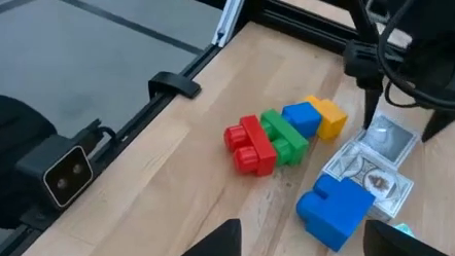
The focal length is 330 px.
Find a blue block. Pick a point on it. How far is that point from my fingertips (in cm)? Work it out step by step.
Where the fingertips would meet: pixel (305, 233), depth: about 10.9 cm
Blue block: pixel (335, 206), depth: about 32.1 cm
Ahead = object depth - fingertip depth = 32.1 - 10.9 = 21.2 cm
Right of the fingertips: about 4.9 cm
Down from the fingertips: about 1.0 cm
Straight-line distance = sqrt(ahead^2 + right^2 + down^2) = sqrt(21.2^2 + 4.9^2 + 1.0^2) = 21.8 cm
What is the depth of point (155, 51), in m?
1.79
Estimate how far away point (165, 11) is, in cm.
206.9
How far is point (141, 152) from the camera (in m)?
0.35
